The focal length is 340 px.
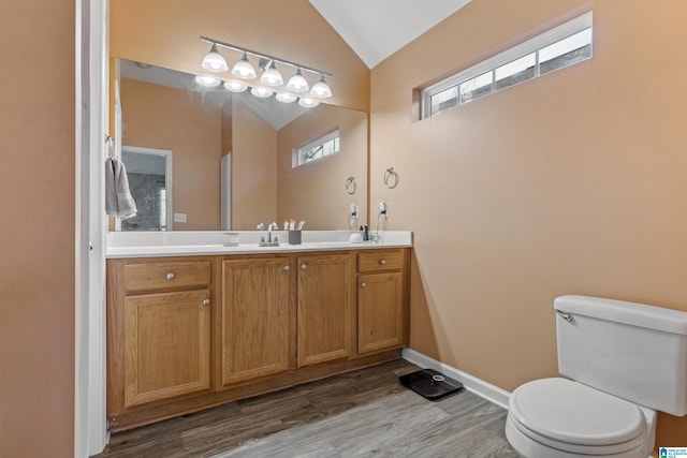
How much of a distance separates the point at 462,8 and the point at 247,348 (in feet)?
8.03

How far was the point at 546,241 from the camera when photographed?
1713 millimetres

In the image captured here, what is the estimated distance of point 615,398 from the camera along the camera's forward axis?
1.24m

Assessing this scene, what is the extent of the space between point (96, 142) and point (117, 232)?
74 centimetres

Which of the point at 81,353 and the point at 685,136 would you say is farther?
the point at 685,136

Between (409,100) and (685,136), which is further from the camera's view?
(409,100)

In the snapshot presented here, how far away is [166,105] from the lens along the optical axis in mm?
2186

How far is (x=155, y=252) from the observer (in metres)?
1.66

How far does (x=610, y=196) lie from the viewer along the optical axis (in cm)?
149

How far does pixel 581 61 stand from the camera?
1583 millimetres

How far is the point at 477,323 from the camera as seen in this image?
6.76ft

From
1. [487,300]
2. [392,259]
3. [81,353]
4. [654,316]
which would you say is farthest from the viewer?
[392,259]

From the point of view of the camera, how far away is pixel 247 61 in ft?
7.72

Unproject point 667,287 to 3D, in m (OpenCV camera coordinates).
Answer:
(1.27, 0.23, 1.32)

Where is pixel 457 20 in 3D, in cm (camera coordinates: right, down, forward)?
(73, -134, 217)

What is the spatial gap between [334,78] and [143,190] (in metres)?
1.69

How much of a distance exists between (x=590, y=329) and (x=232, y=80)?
2504mm

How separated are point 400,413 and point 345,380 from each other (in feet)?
1.65

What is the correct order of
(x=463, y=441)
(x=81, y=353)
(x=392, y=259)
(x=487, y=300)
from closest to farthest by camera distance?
(x=81, y=353) < (x=463, y=441) < (x=487, y=300) < (x=392, y=259)

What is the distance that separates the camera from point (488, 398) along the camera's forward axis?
6.47ft

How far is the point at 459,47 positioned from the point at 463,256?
1340mm

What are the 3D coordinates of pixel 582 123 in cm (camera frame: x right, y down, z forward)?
(112, -49, 158)
